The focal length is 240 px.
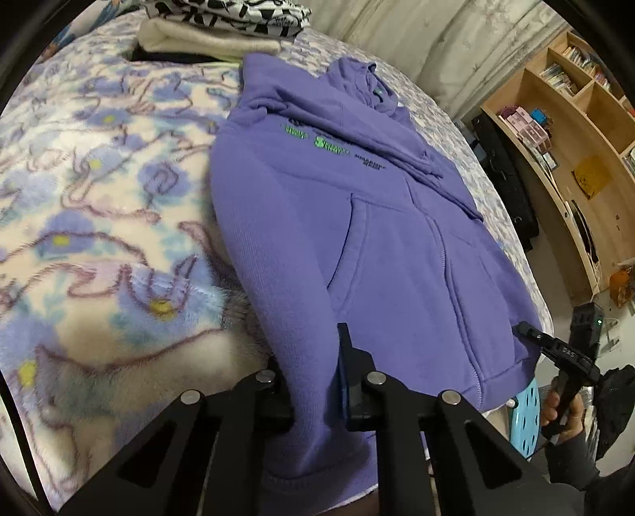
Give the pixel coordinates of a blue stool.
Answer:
(523, 413)

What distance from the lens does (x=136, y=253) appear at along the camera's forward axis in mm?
115

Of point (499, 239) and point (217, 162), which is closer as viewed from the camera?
point (217, 162)

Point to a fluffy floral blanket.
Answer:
(99, 222)

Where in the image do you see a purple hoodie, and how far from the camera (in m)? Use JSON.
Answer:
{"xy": [380, 222], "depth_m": 0.208}

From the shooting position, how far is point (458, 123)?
1.19 m

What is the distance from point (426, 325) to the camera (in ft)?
0.57

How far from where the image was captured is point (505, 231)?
590mm

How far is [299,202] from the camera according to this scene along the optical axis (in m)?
0.17

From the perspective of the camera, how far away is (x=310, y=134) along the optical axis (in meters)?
0.25

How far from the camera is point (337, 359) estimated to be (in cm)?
9.2

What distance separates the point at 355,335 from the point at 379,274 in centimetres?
5.2

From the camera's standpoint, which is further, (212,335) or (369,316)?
(369,316)

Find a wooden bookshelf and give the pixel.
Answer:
(575, 131)

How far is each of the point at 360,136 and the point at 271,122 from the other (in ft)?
0.41

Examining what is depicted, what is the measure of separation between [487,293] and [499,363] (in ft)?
0.32

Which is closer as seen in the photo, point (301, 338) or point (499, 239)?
point (301, 338)

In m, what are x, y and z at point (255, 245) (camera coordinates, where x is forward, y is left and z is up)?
(0.099, 0.025, 0.010)

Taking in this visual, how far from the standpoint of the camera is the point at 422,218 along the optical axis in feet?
0.83

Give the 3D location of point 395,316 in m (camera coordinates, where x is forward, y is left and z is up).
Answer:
(0.162, -0.055, -0.032)

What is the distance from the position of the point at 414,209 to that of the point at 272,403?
25.3 cm
